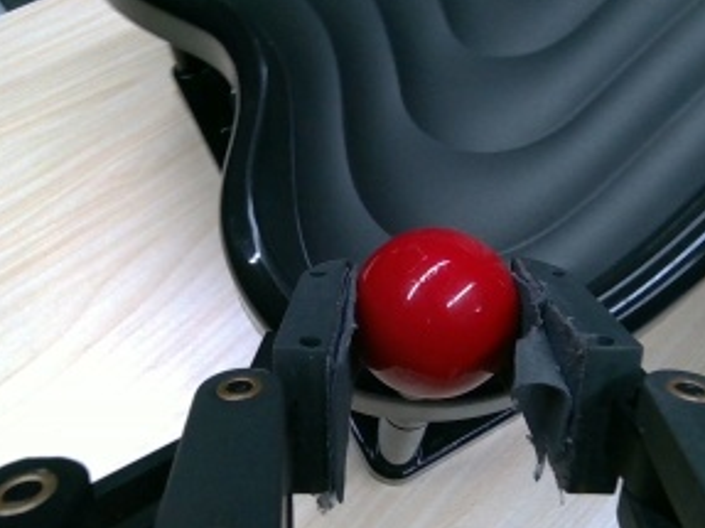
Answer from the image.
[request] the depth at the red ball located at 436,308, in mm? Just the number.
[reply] 91
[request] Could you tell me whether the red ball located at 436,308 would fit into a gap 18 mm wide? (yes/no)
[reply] no
